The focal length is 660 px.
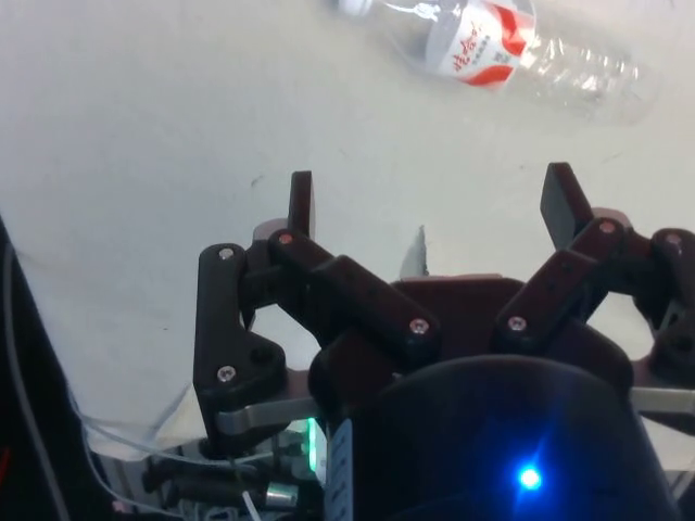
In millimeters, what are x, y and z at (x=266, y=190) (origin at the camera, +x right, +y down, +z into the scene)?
(-72, -71, 571)

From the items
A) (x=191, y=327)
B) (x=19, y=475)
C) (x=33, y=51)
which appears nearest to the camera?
(x=33, y=51)

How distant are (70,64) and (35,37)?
28 mm

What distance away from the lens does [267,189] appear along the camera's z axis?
0.570 m

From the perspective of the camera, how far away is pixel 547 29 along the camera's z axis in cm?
48.4

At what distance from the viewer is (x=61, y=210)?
0.582 metres

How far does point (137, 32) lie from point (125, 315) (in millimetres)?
299

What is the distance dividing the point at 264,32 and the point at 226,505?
2.071ft

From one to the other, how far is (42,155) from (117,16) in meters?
0.142

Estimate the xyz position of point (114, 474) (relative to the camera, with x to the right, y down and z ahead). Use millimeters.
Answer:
(-311, 269, 881)

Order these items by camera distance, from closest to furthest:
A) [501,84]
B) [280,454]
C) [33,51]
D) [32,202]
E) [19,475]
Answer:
[501,84]
[33,51]
[32,202]
[280,454]
[19,475]

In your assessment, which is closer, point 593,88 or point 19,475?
point 593,88

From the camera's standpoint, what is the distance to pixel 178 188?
56.8cm

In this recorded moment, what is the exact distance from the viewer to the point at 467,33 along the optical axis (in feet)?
1.374

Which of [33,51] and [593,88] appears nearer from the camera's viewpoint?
[593,88]

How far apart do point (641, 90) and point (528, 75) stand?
8.2 centimetres

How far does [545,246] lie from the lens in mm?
623

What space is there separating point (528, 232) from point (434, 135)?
0.463 ft

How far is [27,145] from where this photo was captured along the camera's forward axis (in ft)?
1.765

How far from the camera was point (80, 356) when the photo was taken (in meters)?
0.711

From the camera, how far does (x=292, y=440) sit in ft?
2.458

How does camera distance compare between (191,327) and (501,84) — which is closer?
(501,84)

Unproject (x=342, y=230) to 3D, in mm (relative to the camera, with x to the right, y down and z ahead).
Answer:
(-7, -38, 603)
